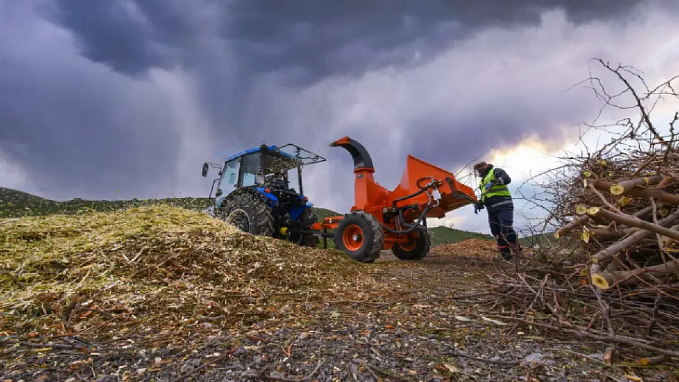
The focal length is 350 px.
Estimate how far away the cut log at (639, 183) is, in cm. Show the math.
Edge pixels: (609, 192), (662, 177)
Physical size ~ 36.6 cm
Size in pixels = sqrt((662 - 609)**2 + (192 - 177)**2) = 55 px
Distance from the camera = focal length * physical size / size in pixels = 350 * 36.6 / 55 = 232.9 cm
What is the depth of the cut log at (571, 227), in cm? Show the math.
Edge pixels: (553, 236), (589, 216)
Physical size ~ 31.6 cm
Size in pixels = sqrt((589 - 553)**2 + (236 - 216)**2) = 41 px
Distance from the camera = focal length * physical size / size in pixels = 350 * 31.6 / 41 = 269.8 cm
